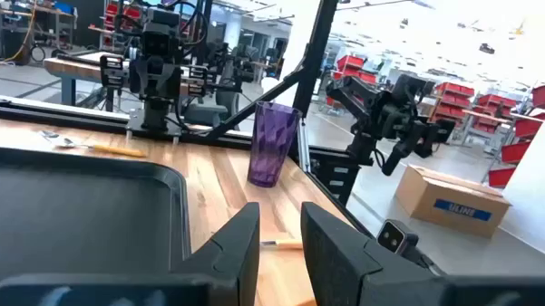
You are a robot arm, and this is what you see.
gap fingertips the purple cup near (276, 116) (cm): 44.7
